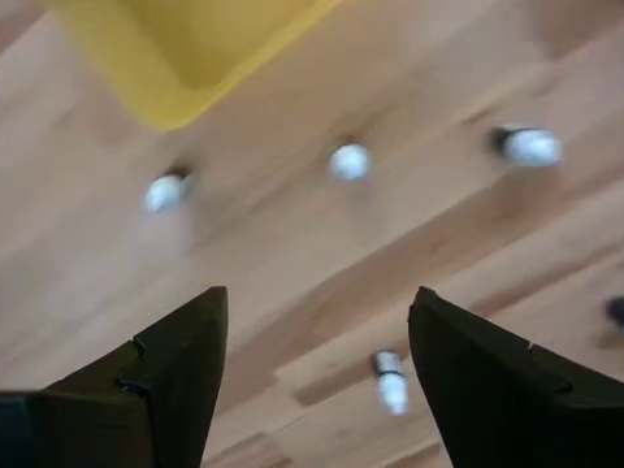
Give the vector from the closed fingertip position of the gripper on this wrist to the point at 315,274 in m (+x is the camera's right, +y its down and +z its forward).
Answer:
(-0.002, 0.008, 0.174)

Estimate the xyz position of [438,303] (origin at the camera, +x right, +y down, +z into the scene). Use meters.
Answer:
(0.028, 0.016, 0.096)

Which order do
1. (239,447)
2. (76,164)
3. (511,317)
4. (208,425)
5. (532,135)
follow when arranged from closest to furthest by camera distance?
(208,425)
(532,135)
(76,164)
(511,317)
(239,447)

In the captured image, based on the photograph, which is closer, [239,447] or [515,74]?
[515,74]

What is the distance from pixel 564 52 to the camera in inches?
9.36

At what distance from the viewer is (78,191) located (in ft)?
0.85

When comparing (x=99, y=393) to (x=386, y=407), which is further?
(x=386, y=407)

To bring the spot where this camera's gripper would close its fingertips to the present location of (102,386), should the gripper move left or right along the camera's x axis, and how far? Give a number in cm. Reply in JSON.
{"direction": "left", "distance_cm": 3.3}

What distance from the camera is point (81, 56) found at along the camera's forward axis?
0.747ft

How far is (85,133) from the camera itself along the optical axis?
0.24m

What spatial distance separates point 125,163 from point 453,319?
0.23 meters

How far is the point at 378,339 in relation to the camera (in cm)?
30.5

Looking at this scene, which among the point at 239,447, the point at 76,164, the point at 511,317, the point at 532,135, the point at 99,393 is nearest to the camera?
the point at 99,393

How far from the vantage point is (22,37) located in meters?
0.22

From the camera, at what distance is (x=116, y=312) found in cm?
29.1

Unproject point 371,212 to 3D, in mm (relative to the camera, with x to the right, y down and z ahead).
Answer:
(37, -13, 269)

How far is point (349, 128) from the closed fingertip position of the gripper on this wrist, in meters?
0.16

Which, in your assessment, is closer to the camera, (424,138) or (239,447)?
(424,138)

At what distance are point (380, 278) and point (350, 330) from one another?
4.5 cm

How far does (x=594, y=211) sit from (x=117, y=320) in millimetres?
327

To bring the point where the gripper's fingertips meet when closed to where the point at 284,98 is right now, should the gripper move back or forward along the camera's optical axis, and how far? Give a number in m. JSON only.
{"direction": "forward", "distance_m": 0.133}

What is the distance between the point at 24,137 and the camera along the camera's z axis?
0.799 ft

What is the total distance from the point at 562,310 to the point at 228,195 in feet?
0.79

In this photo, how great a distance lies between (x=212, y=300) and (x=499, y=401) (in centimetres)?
5.9

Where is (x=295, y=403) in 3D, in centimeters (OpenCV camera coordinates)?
(-1.3, 13.2, 32.5)

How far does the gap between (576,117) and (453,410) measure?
23.1 cm

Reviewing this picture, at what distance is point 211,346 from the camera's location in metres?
0.09
